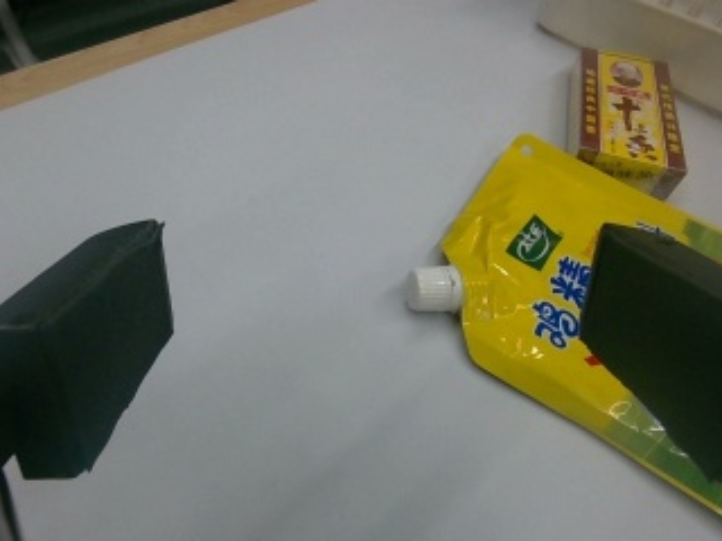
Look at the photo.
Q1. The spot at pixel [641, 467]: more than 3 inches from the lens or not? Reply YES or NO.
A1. YES

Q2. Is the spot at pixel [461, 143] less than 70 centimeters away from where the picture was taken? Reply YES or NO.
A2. YES

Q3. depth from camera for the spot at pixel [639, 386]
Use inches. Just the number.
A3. 3.3

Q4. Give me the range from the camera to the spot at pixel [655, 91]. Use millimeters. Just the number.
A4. 322

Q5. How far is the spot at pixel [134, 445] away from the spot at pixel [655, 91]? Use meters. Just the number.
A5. 0.361

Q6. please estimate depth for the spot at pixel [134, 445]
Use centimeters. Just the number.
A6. 18.3

